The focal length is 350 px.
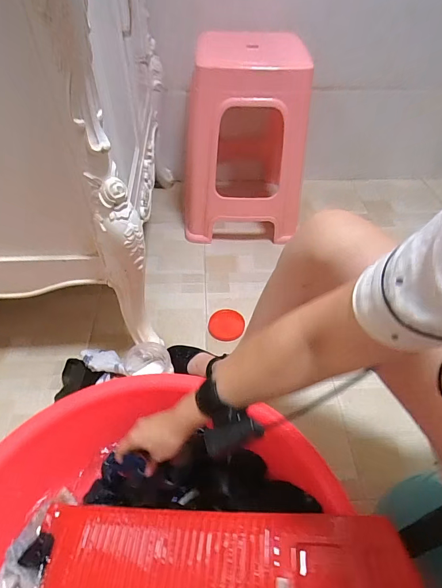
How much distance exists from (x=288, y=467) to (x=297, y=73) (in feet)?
2.827

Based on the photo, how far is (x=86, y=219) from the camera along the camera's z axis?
587 mm

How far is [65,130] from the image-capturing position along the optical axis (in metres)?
0.491

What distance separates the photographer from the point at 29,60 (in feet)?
1.406

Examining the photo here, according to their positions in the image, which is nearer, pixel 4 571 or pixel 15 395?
pixel 4 571

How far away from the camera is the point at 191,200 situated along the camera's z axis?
1162 mm

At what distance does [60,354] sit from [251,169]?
948mm

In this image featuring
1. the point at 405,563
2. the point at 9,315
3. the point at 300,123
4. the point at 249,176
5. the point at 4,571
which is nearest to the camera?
the point at 405,563

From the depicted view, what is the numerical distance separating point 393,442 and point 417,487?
0.152 meters

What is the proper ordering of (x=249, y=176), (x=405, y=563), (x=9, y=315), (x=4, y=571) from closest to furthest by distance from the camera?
(x=405, y=563) → (x=4, y=571) → (x=9, y=315) → (x=249, y=176)

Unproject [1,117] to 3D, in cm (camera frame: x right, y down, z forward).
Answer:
(-27.8, -22.1, 46.5)

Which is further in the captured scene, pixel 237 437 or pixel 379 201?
pixel 379 201

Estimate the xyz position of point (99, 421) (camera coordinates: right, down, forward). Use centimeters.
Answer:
(-22.1, 23.2, 62.4)

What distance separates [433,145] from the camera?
1417mm

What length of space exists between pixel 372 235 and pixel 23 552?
0.710m

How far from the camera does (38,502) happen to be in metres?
0.597

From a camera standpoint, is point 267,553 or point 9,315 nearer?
point 267,553

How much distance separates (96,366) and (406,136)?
137.3cm

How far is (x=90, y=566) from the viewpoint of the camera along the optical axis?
51.6 cm

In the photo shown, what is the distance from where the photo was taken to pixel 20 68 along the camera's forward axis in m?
0.433

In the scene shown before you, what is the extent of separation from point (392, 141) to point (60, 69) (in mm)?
1310

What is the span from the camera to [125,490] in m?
0.587

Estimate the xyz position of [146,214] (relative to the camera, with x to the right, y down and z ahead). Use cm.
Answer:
(-18.1, -19.0, 87.0)
